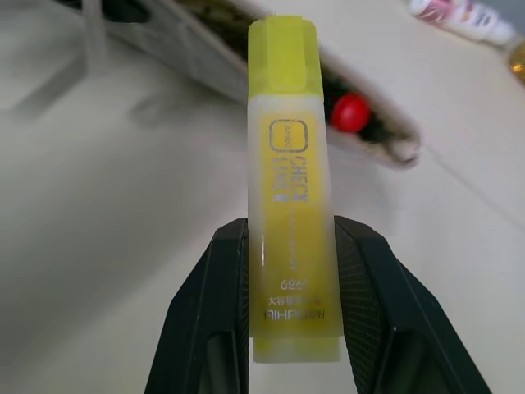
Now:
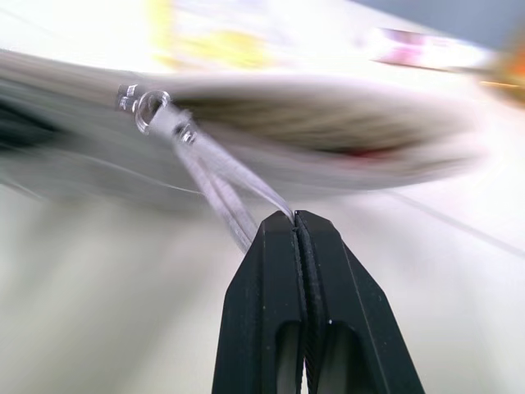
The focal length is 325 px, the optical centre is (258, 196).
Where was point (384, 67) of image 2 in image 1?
[422, 27]
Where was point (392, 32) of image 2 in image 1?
out of view
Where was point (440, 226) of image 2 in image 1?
[433, 167]
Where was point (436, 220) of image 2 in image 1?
[432, 161]
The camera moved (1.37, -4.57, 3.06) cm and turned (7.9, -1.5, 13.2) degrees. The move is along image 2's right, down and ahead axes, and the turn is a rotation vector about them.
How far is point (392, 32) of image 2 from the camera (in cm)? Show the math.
In image 1: out of view, so can't triangulate
Estimated depth ≈ 42.4 cm
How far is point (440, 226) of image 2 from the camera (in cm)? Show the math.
In image 1: (433, 167)
Lens distortion: small
With the camera's turn undone = (433, 167) rotated by (-7.9, 1.5, -13.2) degrees = (436, 171)
Shift in y = 171 - 226 = -55 px
Pixels from centre = 171 - 196 = -25 px
Depth = (focal length * move down - pixels from centre * move ahead) / shift = (325 * (-4.57) - (-25) * 3.06) / (-55) = (-1485.25 - (-76.5)) / (-55) = -1408.75 / (-55) = 25.6 cm
